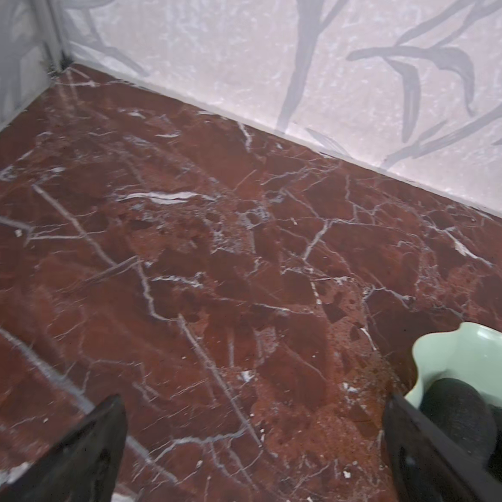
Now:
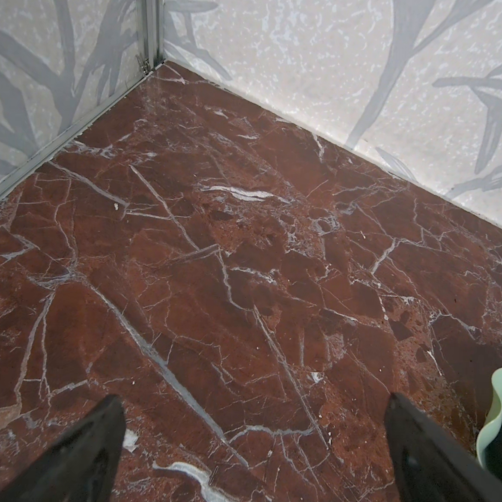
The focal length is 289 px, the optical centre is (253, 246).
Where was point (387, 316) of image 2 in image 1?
[320, 300]
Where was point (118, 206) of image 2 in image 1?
[20, 232]
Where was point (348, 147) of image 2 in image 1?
[279, 131]
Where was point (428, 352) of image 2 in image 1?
[362, 329]
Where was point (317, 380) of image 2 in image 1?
[248, 379]
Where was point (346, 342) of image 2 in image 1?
[278, 334]
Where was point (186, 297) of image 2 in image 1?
[103, 317]
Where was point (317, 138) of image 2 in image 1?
[243, 126]
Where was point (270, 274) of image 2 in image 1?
[196, 278]
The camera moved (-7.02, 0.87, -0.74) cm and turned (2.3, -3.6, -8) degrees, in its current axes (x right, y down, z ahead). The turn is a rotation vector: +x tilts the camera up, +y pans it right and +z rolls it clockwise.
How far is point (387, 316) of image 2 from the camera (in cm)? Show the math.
Match in image 1: (320, 300)
Lens distortion: small
With the camera's turn undone = (320, 300) rotated by (-2.3, 3.6, 8) degrees = (331, 323)
Shift in x = 331 - 387 = -56 px
Pixels from centre = 331 - 253 = 78 px
Depth = (focal length * move right - pixels from centre * move ahead) / shift = (289 * (-7.02) - 78 * (-0.74)) / (-56) = (-2028.78 - (-57.72)) / (-56) = -1971.06 / (-56) = 35.2 cm
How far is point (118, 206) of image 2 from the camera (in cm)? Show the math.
Match in image 1: (20, 232)
Lens distortion: small
With the camera's turn undone = (20, 232) rotated by (-2.3, 3.6, 8) degrees = (52, 214)
Shift in x = 52 - 118 = -66 px
Pixels from centre = 52 - 253 = -201 px
Depth = (focal length * move right - pixels from centre * move ahead) / shift = (289 * (-7.02) - (-201) * (-0.74)) / (-66) = (-2028.78 - 148.74) / (-66) = -2177.52 / (-66) = 33.0 cm
